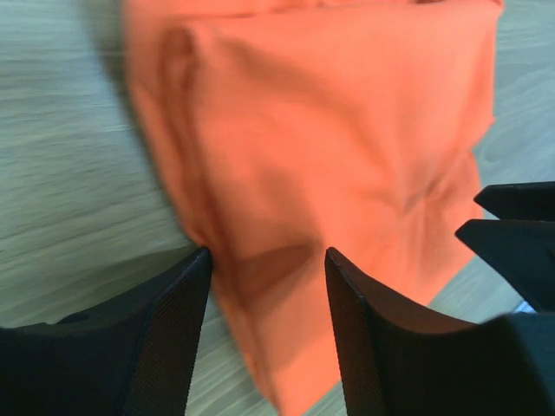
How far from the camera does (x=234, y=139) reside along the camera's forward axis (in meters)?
0.12

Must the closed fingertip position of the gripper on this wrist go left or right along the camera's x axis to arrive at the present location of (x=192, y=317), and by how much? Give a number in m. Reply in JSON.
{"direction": "left", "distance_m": 0.024}

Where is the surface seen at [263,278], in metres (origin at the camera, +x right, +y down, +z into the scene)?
(-0.007, 0.029, 0.148)

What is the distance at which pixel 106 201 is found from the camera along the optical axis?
123mm

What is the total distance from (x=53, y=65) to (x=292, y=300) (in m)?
0.13

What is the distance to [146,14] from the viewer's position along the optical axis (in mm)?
96

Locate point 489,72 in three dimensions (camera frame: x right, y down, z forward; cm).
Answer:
(13.2, -8.8, 21.2)

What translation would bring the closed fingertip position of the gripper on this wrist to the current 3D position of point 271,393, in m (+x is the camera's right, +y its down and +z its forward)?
(0.002, 0.072, 0.019)

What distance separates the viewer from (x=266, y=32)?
0.344ft

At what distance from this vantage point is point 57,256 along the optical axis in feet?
0.38

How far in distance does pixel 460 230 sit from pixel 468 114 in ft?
0.30

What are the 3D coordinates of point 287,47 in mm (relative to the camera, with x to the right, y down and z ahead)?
(2, -53, 109)

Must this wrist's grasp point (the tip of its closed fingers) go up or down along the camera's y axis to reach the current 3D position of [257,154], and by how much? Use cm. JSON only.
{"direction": "up", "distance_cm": 4.0}

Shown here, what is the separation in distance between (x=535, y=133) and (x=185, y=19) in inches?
16.45

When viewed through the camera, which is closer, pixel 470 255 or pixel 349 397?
pixel 349 397

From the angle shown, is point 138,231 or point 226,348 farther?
point 226,348

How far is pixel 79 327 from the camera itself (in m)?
0.06

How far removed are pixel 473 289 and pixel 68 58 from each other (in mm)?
407

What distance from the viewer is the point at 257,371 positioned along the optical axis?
6.75 inches

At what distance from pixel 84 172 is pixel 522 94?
385 millimetres

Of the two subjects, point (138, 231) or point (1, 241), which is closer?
point (1, 241)

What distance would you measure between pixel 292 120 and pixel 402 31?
0.06 m

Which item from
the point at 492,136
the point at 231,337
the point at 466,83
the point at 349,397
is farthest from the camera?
the point at 492,136

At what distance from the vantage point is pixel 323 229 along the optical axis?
0.15 metres

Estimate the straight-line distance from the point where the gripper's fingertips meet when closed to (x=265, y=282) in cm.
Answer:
1.2

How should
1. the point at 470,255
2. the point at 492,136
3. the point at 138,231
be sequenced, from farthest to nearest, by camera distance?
the point at 492,136
the point at 470,255
the point at 138,231

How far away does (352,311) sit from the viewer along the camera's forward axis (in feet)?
0.31
